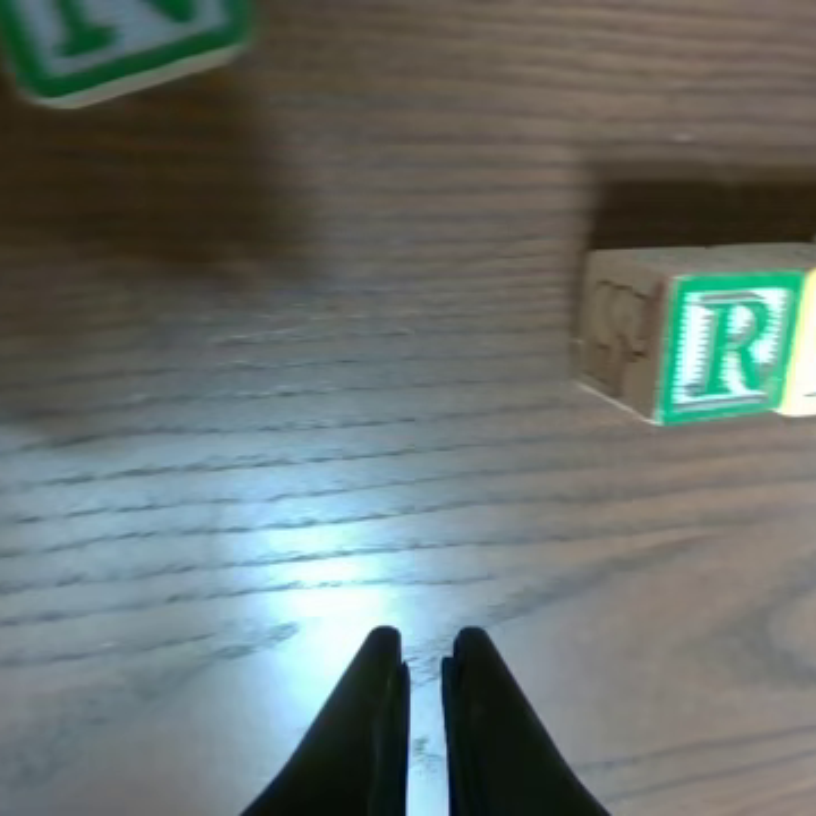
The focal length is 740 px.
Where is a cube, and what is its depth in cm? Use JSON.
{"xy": [94, 48], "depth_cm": 8.8}
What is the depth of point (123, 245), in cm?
12.4
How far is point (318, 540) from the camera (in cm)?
15.5
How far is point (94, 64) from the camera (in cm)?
8.9
